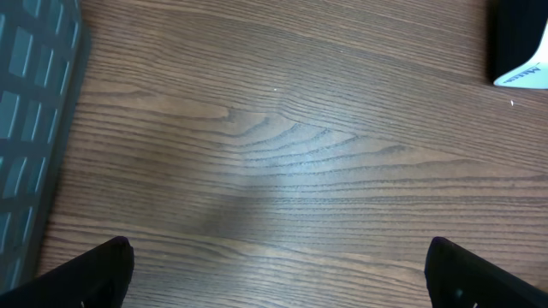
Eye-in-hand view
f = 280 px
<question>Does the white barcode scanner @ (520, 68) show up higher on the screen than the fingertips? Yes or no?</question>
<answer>Yes.</answer>
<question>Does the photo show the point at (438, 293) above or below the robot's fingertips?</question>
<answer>Below.</answer>
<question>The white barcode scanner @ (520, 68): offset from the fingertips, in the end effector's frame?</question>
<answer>Right: 241 mm; up: 30 mm; forward: 210 mm.</answer>
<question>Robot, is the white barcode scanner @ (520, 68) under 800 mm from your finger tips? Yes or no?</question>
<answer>Yes.</answer>
